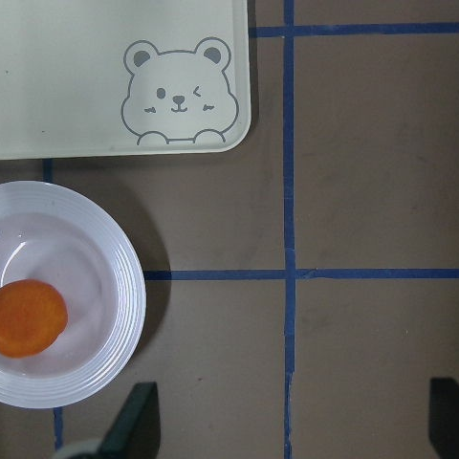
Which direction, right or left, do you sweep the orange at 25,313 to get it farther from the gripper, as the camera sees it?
Left
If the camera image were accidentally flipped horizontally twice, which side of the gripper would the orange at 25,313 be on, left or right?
Left
